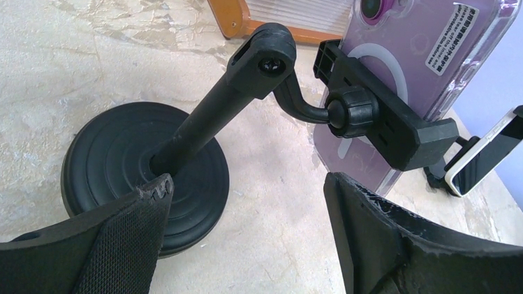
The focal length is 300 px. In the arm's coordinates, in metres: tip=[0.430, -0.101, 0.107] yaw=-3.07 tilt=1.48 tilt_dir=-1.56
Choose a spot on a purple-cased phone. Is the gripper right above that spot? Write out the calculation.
Purple-cased phone: at (417, 35)
Where the gripper would land: (191, 225)
Error right in the picture ≈ 0.029 m
Error up in the picture ≈ 0.042 m
Picture right, in the arm's axes = (cos(yaw), sin(yaw)) = (cos(-3.07), sin(-3.07)) = (-0.997, -0.072)
Picture up, in the arm's axes = (-sin(yaw), cos(yaw)) = (0.072, -0.997)
Move = error right · picture right + error up · picture up = 0.029 · (-0.997, -0.072) + 0.042 · (0.072, -0.997) = (-0.026, -0.044) m
Goal = tip + move = (0.430, -0.101) + (-0.026, -0.044) = (0.404, -0.145) m
Length of the move = √((-0.026)² + (-0.044)²) = 0.051 m
Lined up (within 0.02 m)? 0.051 ≥ 0.02, so no
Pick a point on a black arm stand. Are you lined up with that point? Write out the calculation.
Black arm stand: at (144, 168)
Where the gripper would land: (191, 225)
Error right in the picture ≈ -0.040 m
Error up in the picture ≈ 0.028 m
Picture right, in the arm's axes = (cos(yaw), sin(yaw)) = (cos(-3.07), sin(-3.07)) = (-0.997, -0.072)
Picture up, in the arm's axes = (-sin(yaw), cos(yaw)) = (0.072, -0.997)
Move = error right · picture right + error up · picture up = -0.040 · (-0.997, -0.072) + 0.028 · (0.072, -0.997) = (0.042, -0.025) m
Goal = tip + move = (0.430, -0.101) + (0.042, -0.025) = (0.472, -0.126) m
Length of the move = √(0.042² + (-0.025)²) = 0.049 m
Lined up (within 0.02 m)? 0.049 ≥ 0.02, so no
